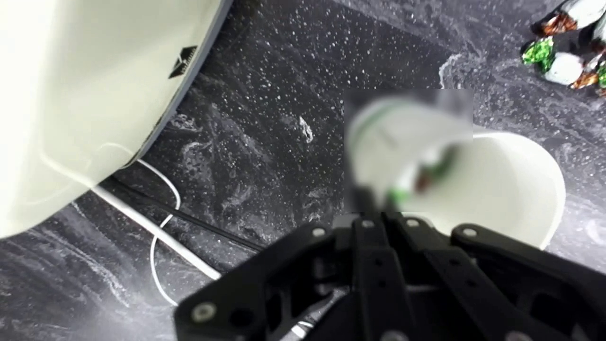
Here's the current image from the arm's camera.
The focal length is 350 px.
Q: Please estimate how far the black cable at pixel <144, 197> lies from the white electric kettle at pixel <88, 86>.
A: 19 centimeters
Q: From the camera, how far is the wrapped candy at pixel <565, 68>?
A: 25 centimeters
